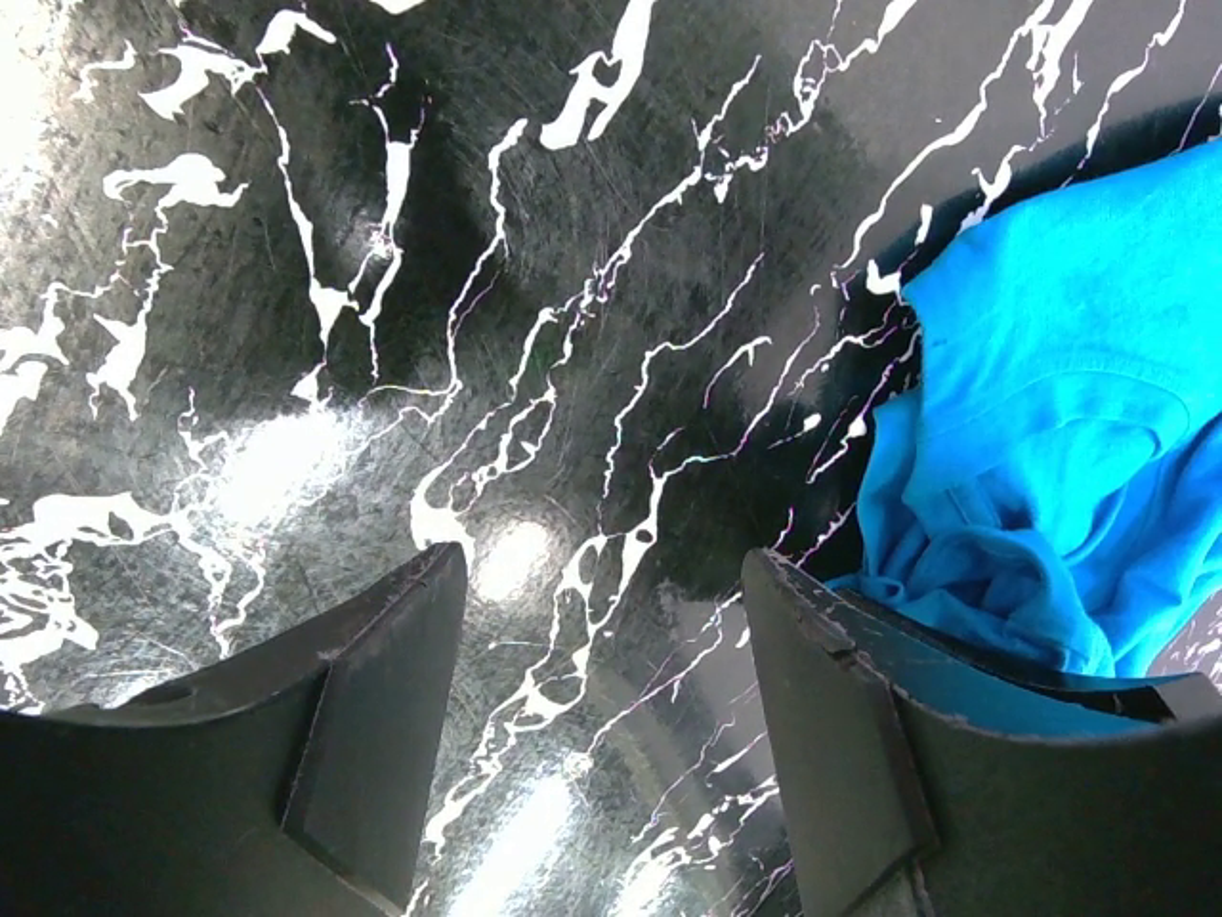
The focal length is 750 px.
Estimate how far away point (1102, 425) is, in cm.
25.5
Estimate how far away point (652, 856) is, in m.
0.320
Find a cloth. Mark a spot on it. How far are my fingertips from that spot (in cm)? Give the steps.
Where the fingertips would meet: at (604, 562), depth ≈ 14.9 cm
Cloth: at (1041, 497), depth ≈ 25.2 cm
Forward = object depth − fingertip depth = 25.2 − 14.9 = 10.3 cm
Right of the fingertips ≈ 14.8 cm
Down from the fingertips ≈ -0.8 cm
Straight-line distance = √(forward² + right² + down²) = √(10.3² + 14.8² + (-0.8)²) = 18.0 cm
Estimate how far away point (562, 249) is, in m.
0.181
